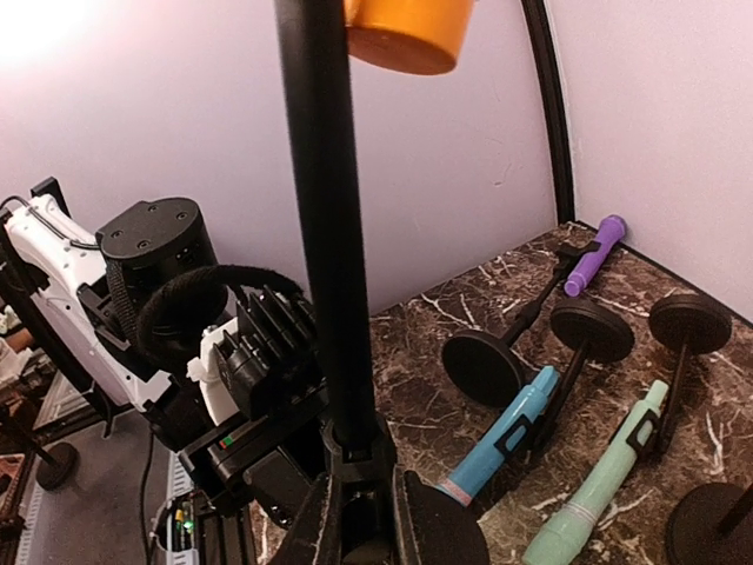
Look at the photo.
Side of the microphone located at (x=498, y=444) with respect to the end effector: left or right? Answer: right
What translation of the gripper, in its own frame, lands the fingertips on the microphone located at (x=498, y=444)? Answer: right 13.0 centimetres, then down 21.3 centimetres, then forward 19.8 centimetres
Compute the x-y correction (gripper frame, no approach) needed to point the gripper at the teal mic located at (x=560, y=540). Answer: right 16.9 centimetres, then down 23.3 centimetres
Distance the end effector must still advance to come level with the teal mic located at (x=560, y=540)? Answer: 8.9 centimetres
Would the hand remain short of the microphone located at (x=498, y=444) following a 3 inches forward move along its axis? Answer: yep
